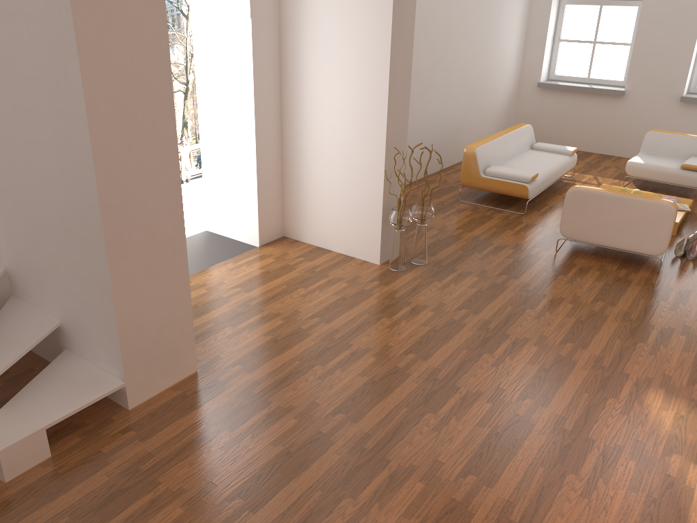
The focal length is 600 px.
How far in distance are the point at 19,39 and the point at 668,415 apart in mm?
3972

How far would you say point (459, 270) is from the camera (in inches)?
209

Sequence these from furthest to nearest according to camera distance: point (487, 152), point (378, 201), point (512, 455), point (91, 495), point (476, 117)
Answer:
point (476, 117) → point (487, 152) → point (378, 201) → point (512, 455) → point (91, 495)

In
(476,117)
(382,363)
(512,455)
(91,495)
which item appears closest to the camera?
(91,495)

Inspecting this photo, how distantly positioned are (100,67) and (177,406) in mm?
1847

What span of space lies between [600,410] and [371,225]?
2.47 metres

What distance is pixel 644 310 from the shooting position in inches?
184

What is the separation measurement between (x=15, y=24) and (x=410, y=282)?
3.28 metres

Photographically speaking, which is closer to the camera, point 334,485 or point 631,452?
point 334,485

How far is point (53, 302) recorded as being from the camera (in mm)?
3524

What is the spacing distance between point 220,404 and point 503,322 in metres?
2.14

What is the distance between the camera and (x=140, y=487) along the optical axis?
9.39 ft

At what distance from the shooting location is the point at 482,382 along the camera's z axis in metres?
3.74

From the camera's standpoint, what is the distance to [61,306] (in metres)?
3.48

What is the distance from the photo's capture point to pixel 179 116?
7169mm

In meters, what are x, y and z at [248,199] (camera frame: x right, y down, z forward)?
(-0.93, -0.57, 5.56)

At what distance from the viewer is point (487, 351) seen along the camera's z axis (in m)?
4.06

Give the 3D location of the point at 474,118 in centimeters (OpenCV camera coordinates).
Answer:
(186, -211, 892)

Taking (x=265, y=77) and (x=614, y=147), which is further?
(x=614, y=147)

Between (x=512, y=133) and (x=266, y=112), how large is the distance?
3718 millimetres

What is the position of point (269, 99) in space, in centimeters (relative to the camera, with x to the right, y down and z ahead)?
(-69, -142, 530)

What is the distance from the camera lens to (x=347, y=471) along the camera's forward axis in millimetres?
2998

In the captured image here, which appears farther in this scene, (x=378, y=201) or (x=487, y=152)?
(x=487, y=152)
